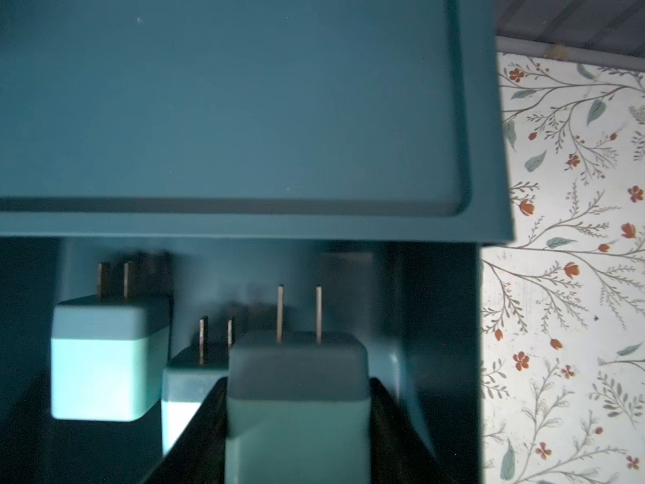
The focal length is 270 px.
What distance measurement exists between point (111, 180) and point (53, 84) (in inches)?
1.39

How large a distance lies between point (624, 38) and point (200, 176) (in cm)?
46.7

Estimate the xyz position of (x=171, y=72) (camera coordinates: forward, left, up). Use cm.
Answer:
(7.9, 4.7, 4.8)

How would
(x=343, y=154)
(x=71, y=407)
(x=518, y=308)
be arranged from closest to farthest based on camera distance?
(x=343, y=154) < (x=71, y=407) < (x=518, y=308)

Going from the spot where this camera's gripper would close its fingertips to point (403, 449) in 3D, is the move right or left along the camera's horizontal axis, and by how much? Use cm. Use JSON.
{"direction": "right", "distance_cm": 2.6}

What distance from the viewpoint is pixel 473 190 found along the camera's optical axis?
76 mm

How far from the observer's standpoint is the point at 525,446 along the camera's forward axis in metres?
0.286

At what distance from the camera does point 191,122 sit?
78 millimetres

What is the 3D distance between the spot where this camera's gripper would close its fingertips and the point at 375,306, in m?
0.062

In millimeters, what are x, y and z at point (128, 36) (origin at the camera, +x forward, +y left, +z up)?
(80, 61, 60)

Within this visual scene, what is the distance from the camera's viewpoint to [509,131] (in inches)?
12.62

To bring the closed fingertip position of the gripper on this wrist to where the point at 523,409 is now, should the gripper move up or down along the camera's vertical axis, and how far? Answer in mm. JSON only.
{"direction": "down", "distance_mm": 107}

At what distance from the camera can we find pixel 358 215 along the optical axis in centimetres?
7.9

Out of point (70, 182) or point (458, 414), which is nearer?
point (70, 182)

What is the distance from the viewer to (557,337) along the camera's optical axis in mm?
299

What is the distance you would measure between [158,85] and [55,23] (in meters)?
0.039

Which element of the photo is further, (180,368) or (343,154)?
(180,368)

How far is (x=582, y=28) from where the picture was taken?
309mm

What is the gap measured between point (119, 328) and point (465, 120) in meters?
0.144

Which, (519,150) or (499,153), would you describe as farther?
(519,150)

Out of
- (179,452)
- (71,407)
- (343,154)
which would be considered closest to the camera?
(179,452)

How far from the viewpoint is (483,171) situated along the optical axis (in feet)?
0.251

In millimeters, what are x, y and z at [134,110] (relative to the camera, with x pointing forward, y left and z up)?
(77, 57, 37)

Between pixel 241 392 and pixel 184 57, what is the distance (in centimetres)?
9.4

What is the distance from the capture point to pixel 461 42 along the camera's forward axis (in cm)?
8.2

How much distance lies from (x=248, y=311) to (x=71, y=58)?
0.372 feet

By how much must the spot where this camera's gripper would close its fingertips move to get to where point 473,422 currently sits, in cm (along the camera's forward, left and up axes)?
(-0.8, -5.2, -0.2)
